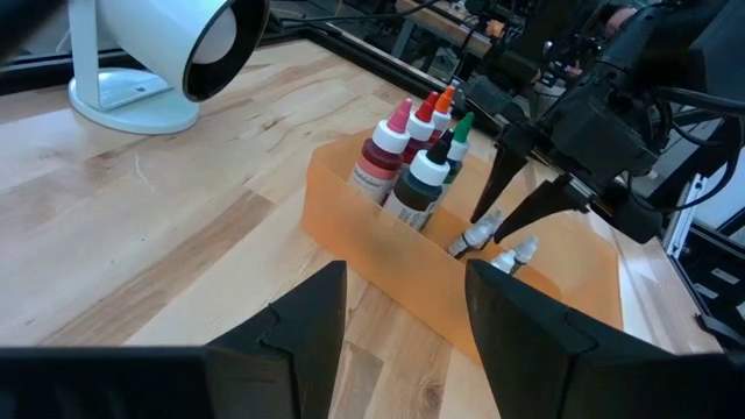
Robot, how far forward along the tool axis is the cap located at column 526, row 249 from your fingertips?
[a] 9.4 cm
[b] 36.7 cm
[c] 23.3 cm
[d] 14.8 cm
[c] 23.3 cm
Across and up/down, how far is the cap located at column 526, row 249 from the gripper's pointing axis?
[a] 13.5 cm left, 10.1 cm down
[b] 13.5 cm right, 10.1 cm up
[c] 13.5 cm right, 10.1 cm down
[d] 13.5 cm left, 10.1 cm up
[c] 13.5 cm right, 10.1 cm down
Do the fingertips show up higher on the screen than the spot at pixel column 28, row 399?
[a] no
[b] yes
[b] yes
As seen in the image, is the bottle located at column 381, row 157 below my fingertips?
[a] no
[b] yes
[a] no
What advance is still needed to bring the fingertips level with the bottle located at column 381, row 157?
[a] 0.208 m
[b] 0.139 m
[a] 0.208 m
